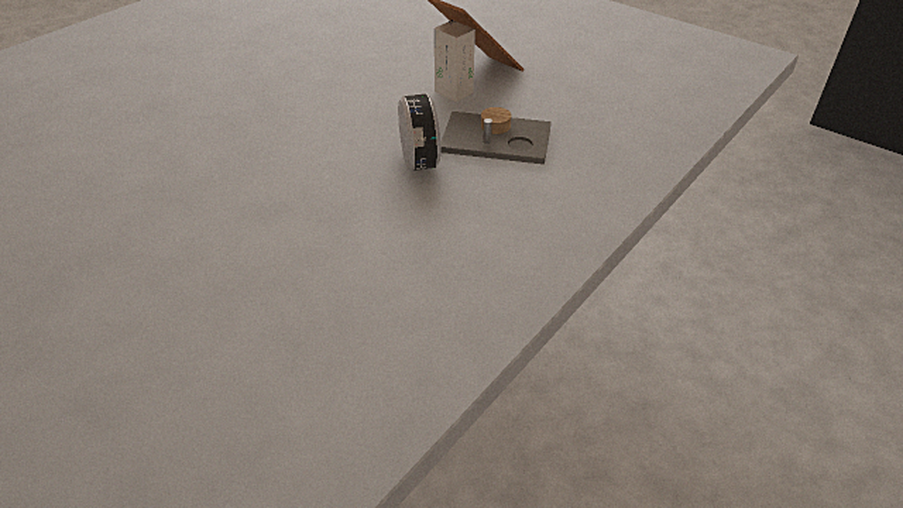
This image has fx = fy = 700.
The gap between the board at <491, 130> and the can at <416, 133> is 0.4 inches.
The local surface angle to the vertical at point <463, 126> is 90°.
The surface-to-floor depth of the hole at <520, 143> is 0.2 inches.
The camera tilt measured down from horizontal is 42°.
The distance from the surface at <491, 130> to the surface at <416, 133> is 5.4 inches.
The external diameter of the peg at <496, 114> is 1.5 inches.
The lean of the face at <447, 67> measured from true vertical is 0°.
